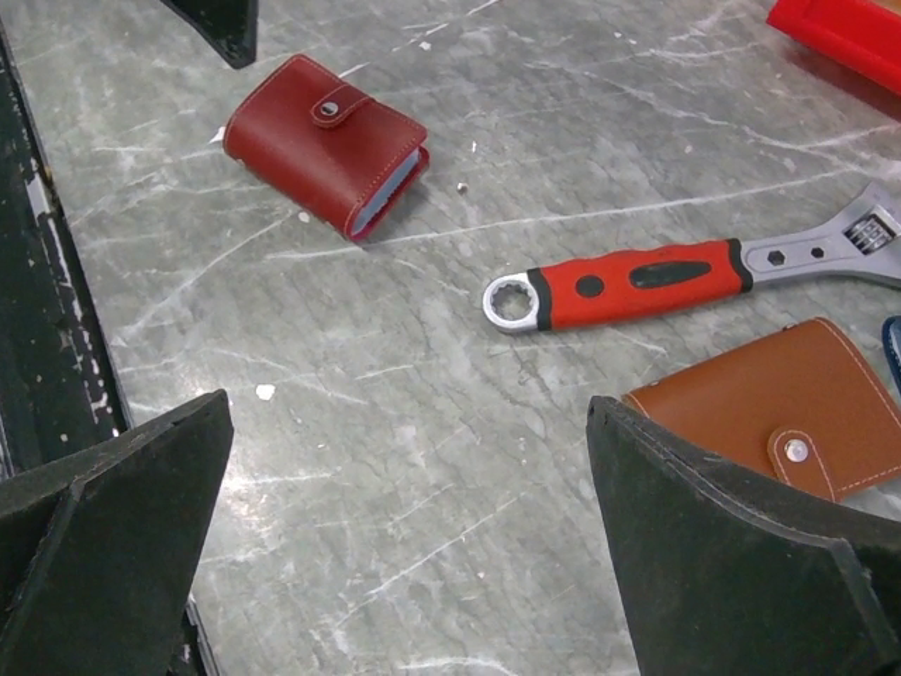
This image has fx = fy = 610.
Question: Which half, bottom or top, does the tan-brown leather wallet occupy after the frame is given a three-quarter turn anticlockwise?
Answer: bottom

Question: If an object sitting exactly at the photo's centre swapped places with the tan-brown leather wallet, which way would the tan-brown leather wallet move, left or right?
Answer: left

